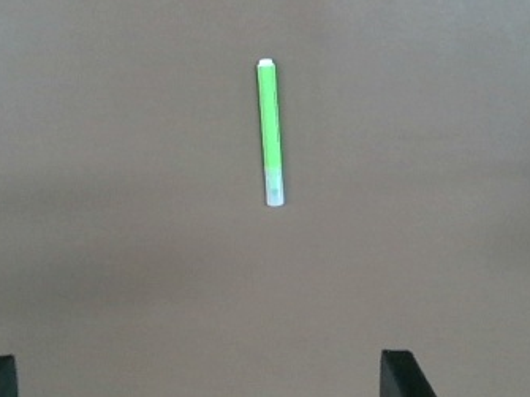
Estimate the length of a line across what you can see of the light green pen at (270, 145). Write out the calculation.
Physical size ≈ 13.4 cm
Endpoints: (265, 59), (275, 205)
Apparent size = sqrt((275 - 265)^2 + (205 - 59)^2) = 146 px
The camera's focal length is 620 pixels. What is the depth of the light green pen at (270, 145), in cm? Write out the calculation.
Depth = focal length * physical size / apparent size = 620 * 13.4 / 146 = 56.9 cm
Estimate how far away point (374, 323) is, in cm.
57.6
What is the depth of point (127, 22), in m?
0.553
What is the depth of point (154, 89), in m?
0.558
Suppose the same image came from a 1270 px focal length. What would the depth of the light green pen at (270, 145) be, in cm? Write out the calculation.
Depth = focal length * physical size / apparent size = 1270 * 13.4 / 146 = 116.6 cm
